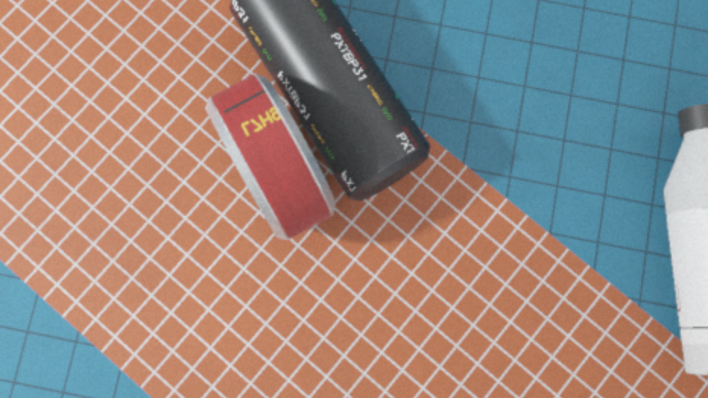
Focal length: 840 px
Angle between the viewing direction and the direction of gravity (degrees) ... 8
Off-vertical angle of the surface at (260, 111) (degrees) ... 71
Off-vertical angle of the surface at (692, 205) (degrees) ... 36
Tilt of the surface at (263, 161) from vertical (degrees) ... 78
